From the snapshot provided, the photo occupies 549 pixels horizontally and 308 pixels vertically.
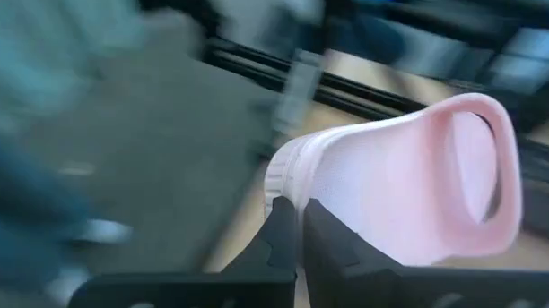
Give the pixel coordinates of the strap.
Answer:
(509, 166)

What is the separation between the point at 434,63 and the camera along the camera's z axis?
27.80 inches

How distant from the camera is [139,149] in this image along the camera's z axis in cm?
154.1

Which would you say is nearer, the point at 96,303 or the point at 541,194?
the point at 96,303

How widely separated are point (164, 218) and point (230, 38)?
94.3cm

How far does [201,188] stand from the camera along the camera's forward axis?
1.410m

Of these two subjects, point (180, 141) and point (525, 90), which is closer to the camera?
point (525, 90)

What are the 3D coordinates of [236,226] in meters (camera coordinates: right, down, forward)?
(-0.058, 0.112, 0.443)

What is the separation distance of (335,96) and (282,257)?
1.887 feet

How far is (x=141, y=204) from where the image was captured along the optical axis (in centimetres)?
135.3

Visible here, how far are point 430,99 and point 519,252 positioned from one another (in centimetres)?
32.8

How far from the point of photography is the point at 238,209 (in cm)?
46.1

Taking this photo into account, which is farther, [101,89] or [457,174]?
[101,89]

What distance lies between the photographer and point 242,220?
451mm

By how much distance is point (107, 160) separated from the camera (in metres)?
1.493

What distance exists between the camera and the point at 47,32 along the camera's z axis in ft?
5.478

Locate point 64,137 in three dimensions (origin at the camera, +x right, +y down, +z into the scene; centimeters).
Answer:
(-115.6, -9.1, 157.7)

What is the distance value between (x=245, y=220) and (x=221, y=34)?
43.8cm
